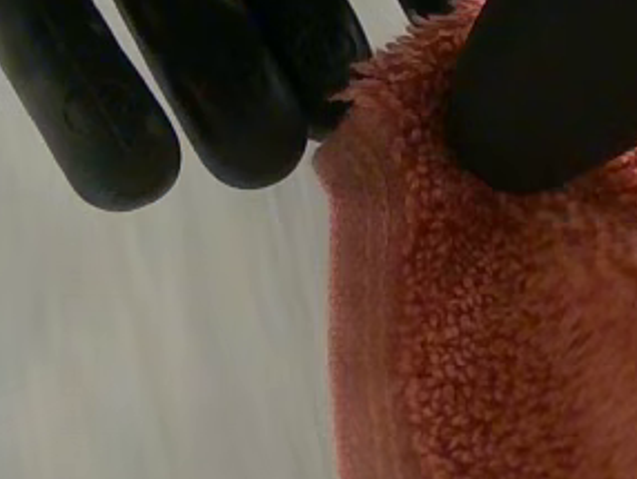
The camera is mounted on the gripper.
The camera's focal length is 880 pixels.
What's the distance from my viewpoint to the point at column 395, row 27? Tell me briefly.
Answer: In camera coordinates, the point at column 395, row 27 has a depth of 59.7 centimetres.
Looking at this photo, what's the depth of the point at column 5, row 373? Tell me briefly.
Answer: Looking through the camera, the point at column 5, row 373 is about 53.8 centimetres away.
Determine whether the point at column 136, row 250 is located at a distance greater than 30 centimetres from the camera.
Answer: Yes.
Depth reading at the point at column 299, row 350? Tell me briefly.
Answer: The depth of the point at column 299, row 350 is 58.2 centimetres.
